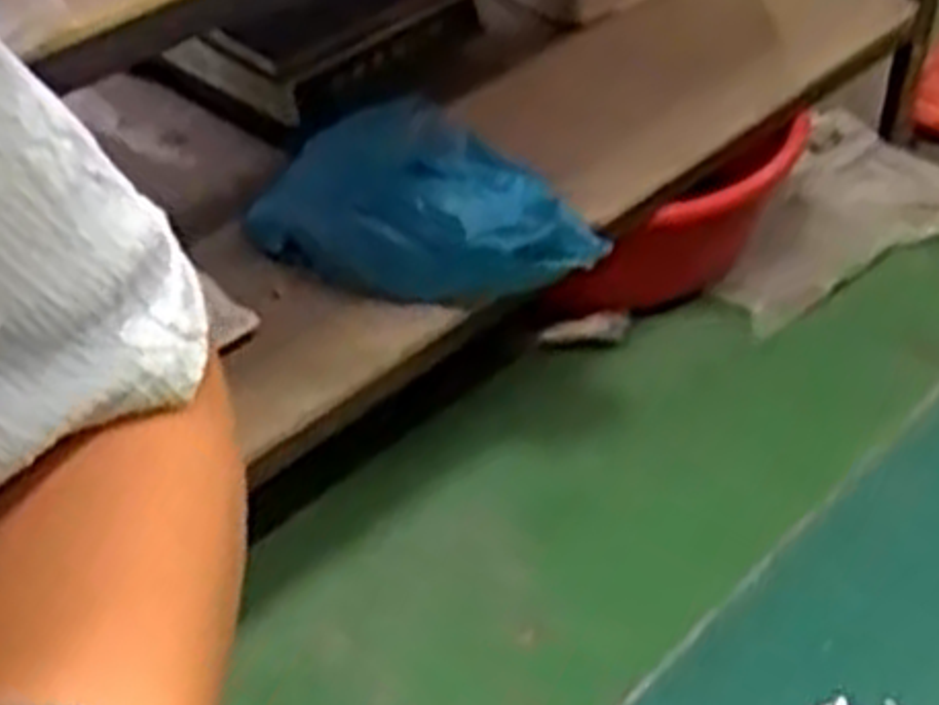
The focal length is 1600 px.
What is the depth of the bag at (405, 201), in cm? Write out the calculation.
Edge pixels: (245, 217), (609, 249)
Actual size ≈ 29.8 cm
Size in pixels = √((609 − 245)² + (249 − 217)²) = 365 px
Depth = focal length × actual size / size in pixels = 1600 × 29.8 / 365 = 130.6 cm
